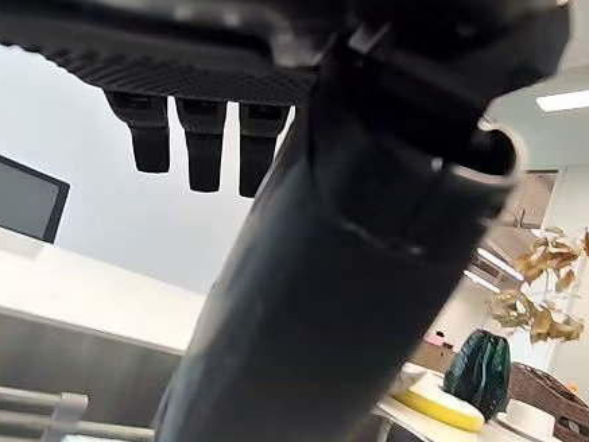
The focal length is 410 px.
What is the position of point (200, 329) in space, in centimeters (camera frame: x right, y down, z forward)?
(-1.9, 2.1, 8.1)

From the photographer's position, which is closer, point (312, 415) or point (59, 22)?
point (59, 22)

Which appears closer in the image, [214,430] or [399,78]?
[399,78]

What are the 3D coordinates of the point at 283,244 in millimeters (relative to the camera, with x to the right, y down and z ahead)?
(-2, 4, 62)

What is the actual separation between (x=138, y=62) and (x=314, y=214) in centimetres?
3.9

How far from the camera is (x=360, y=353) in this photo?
6.5 centimetres

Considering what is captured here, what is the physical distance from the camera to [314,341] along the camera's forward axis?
65 millimetres

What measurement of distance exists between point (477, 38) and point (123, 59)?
5.1 centimetres

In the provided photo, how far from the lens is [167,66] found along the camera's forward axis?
0.228 feet

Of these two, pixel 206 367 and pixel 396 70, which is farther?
pixel 206 367

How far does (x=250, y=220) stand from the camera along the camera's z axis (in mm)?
72

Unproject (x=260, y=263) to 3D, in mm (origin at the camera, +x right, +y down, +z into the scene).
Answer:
(-6, 7, 66)

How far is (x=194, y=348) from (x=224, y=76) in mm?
54

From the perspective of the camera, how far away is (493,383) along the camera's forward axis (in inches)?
38.53

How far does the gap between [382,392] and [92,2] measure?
0.237ft

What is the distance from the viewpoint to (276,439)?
2.97 inches

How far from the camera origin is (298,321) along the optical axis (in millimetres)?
64

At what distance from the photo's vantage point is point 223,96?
86 mm

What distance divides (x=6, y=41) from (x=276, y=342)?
60 millimetres

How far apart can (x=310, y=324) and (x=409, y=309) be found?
0.015 meters

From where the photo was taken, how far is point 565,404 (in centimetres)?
112.9
